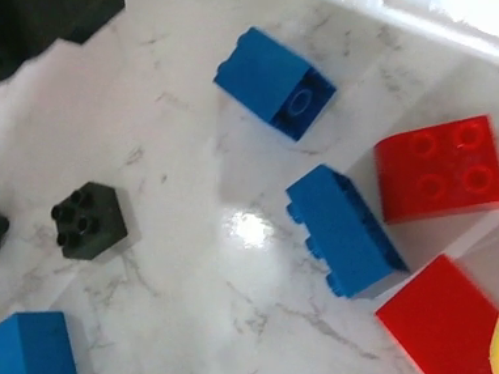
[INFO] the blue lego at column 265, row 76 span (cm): 4.9
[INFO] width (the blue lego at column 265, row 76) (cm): 3.0
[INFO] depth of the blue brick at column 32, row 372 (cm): 25.3
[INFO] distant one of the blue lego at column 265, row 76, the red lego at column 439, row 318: blue lego
